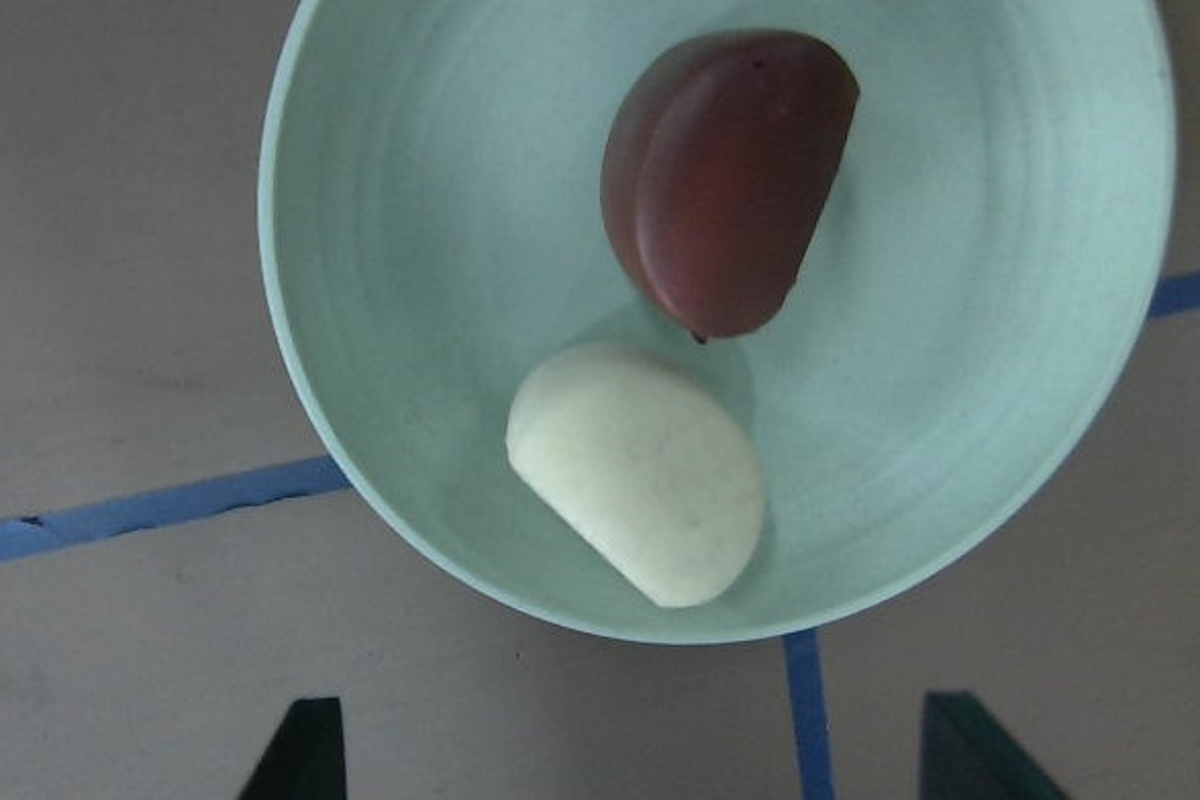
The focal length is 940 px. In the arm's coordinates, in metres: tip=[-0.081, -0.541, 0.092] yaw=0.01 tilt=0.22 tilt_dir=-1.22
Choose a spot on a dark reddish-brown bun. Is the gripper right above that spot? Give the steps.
Dark reddish-brown bun: at (721, 178)
Going straight down, the gripper lands at: (591, 567)
Gap right in the image ≈ 0.024 m
Gap up in the image ≈ 0.086 m
Image right, in the arm's axes = (cos(yaw), sin(yaw)) = (cos(0.01), sin(0.01)) = (1.000, 0.010)
Image up, in the arm's axes = (-sin(yaw), cos(yaw)) = (-0.010, 1.000)
Move = gap right · image right + gap up · image up = 0.024 · (1.000, 0.010) + 0.086 · (-0.010, 1.000) = (0.023, 0.086) m
New position = tip + move = (-0.081, -0.541) + (0.023, 0.086) = (-0.058, -0.455) m
Distance to move = √(0.023² + 0.086²) = 0.089 m
Lined up (within 0.02 m)? 0.089 ≥ 0.02, so no
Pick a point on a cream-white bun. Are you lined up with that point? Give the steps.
Cream-white bun: at (639, 470)
Going straight down, the gripper lands at: (591, 567)
Gap right in the image ≈ 0.009 m
Gap up in the image ≈ 0.025 m
Image right, in the arm's axes = (cos(yaw), sin(yaw)) = (cos(0.01), sin(0.01)) = (1.000, 0.010)
Image up, in the arm's axes = (-sin(yaw), cos(yaw)) = (-0.010, 1.000)
Move = gap right · image right + gap up · image up = 0.009 · (1.000, 0.010) + 0.025 · (-0.010, 1.000) = (0.009, 0.025) m
New position = tip + move = (-0.081, -0.541) + (0.009, 0.025) = (-0.072, -0.516) m
Distance to move = √(0.009² + 0.025²) = 0.027 m
Lined up (within 0.02 m)? 0.027 ≥ 0.02, so no
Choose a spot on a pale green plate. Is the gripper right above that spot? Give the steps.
Pale green plate: at (427, 192)
Going straight down, the gripper lands at: (591, 567)
Gap right in the image ≈ -0.034 m
Gap up in the image ≈ 0.079 m
Image right, in the arm's axes = (cos(yaw), sin(yaw)) = (cos(0.01), sin(0.01)) = (1.000, 0.010)
Image up, in the arm's axes = (-sin(yaw), cos(yaw)) = (-0.010, 1.000)
Move = gap right · image right + gap up · image up = -0.034 · (1.000, 0.010) + 0.079 · (-0.010, 1.000) = (-0.035, 0.079) m
New position = tip + move = (-0.081, -0.541) + (-0.035, 0.079) = (-0.116, -0.462) m
Distance to move = √((-0.035)² + 0.079²) = 0.086 m
Lined up (within 0.02 m)? 0.086 ≥ 0.02, so no
